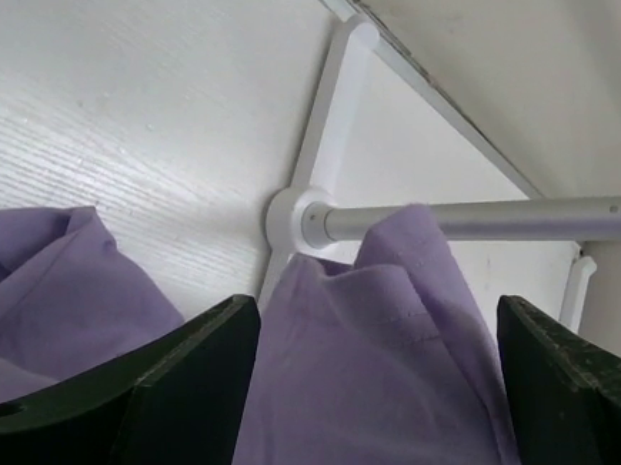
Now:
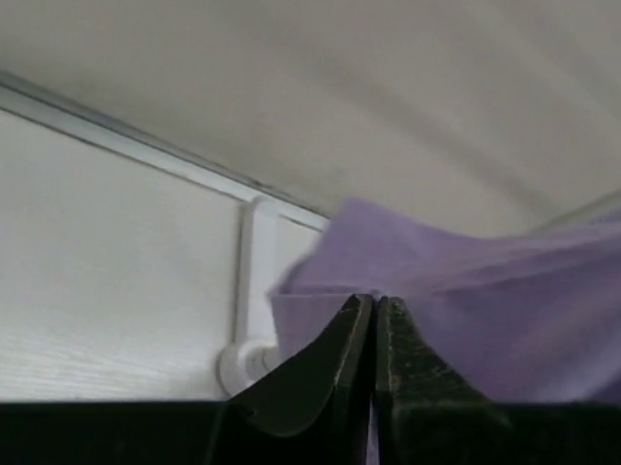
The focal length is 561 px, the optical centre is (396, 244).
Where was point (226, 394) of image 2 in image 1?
[268, 247]
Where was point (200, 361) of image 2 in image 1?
[246, 197]
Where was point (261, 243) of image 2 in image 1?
[347, 75]
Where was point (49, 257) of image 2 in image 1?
[92, 3]
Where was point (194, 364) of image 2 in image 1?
[239, 199]
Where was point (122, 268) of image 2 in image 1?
[180, 51]
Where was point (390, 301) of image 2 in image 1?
on the gripper
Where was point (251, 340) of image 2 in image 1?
[313, 191]
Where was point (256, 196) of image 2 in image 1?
[352, 14]
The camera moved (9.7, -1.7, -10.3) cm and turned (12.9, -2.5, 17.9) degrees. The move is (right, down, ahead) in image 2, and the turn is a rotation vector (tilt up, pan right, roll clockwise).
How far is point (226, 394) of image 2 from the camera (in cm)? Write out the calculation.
Same point in image 1: (268, 247)
Lens distortion: small
Corrected for the turn = (268, 247) rotated by (-12.9, 2.5, -17.9) degrees = (317, 410)
Disparity in x = 317 - 226 = 91 px
Pixels from centre = 317 - 396 = -79 px
Depth = (focal length * move right - pixels from centre * move ahead) / disparity = (561 * 9.7 - (-79) * (-10.3)) / 91 = (5441.7 - 813.7) / 91 = 4628 / 91 = 50.9 cm
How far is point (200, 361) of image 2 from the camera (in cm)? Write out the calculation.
Same point in image 1: (246, 197)
Lens distortion: small
Corrected for the turn = (246, 197) rotated by (-12.9, 2.5, -17.9) degrees = (282, 367)
Disparity in x = 282 - 200 = 82 px
Pixels from centre = 282 - 396 = -114 px
Depth = (focal length * move right - pixels from centre * move ahead) / disparity = (561 * 9.7 - (-114) * (-10.3)) / 82 = (5441.7 - 1174.2) / 82 = 4267.5 / 82 = 52.0 cm
